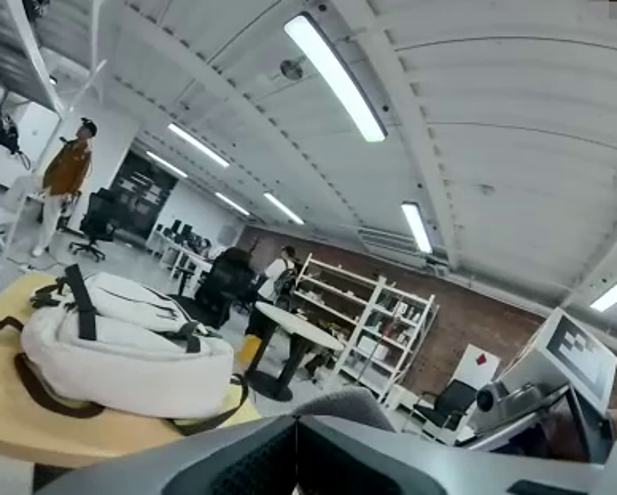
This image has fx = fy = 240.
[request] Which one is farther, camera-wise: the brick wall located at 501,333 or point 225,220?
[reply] Point 225,220
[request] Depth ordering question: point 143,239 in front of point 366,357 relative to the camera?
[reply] No
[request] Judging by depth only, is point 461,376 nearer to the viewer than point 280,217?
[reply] Yes
